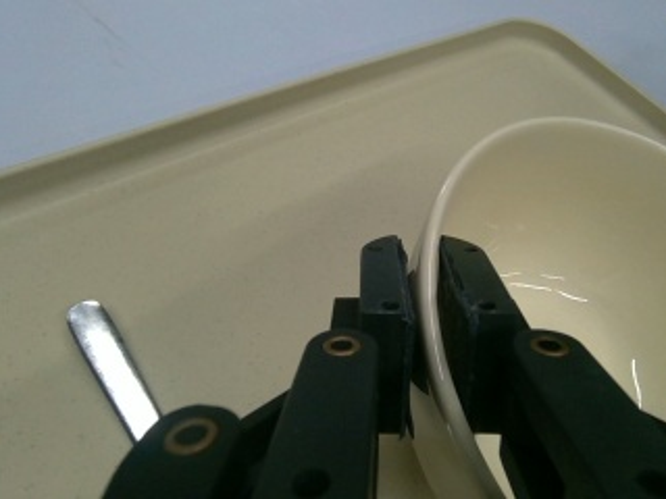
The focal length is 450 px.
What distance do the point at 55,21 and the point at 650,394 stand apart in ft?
0.946

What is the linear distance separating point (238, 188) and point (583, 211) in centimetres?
12.9

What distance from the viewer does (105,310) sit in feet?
0.461

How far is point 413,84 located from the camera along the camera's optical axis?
0.757 ft

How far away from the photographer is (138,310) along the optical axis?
14.2cm

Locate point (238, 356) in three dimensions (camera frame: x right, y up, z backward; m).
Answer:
(-0.028, -0.032, -0.140)

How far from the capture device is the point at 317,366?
0.066 meters

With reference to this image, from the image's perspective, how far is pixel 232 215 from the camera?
16.7cm

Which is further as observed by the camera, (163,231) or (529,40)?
(529,40)

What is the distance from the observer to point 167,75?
20.5 centimetres

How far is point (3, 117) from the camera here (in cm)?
17.7

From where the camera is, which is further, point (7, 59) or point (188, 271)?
point (7, 59)

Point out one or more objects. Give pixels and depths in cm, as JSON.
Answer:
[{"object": "metal spoon handle", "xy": [111, 364], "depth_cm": 13.1}, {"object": "bowl", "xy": [621, 258], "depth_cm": 16.1}, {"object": "tray", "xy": [190, 208], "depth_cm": 16.6}]

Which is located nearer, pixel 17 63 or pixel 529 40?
pixel 17 63

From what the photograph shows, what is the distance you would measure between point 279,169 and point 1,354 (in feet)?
0.347

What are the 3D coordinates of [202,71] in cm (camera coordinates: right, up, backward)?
(-5.9, 8.1, -21.1)

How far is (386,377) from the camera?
77 mm

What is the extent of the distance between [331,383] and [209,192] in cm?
12.4
